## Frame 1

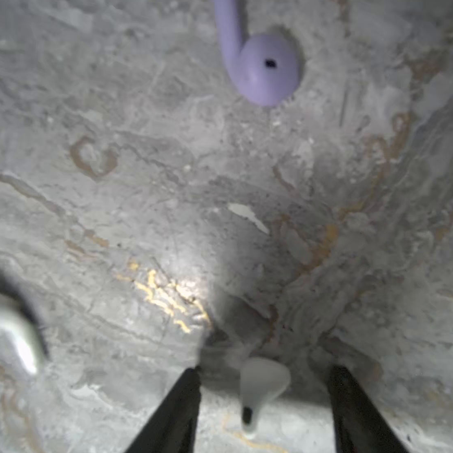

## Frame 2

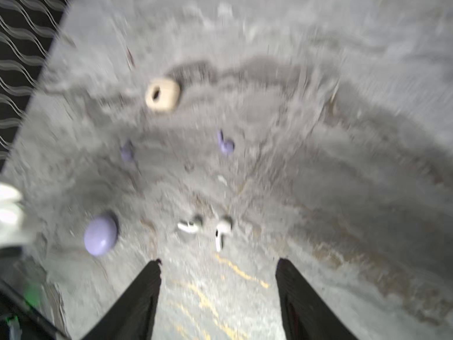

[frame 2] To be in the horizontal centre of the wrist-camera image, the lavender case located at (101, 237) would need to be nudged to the right.
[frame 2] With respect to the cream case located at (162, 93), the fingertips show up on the right side of the frame.
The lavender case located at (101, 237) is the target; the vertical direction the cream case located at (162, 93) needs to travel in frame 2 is down.
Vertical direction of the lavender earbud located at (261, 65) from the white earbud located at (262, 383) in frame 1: up
